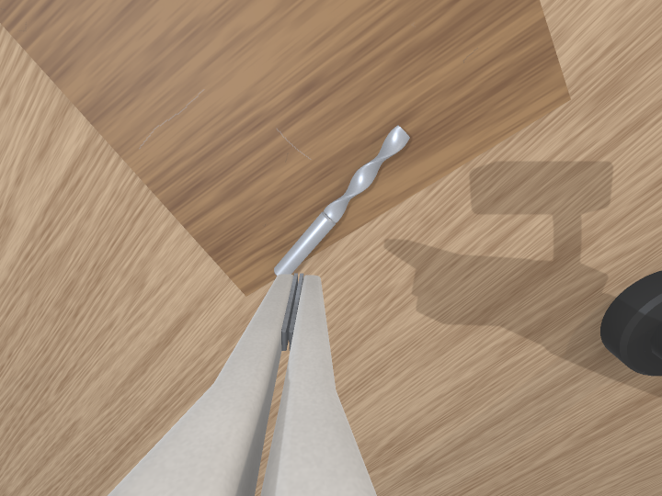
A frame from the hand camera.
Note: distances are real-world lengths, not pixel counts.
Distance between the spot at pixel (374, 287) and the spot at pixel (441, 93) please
0.138 metres.
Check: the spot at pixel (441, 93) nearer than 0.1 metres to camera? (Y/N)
N.
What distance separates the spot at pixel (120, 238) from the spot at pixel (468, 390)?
0.314 metres.
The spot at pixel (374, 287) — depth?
0.238 metres.
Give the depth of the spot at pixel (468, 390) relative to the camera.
0.281 metres.
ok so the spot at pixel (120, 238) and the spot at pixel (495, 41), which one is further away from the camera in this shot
The spot at pixel (120, 238).
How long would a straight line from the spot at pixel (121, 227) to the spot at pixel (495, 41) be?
0.264 metres.
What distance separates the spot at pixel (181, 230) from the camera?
0.219 metres.
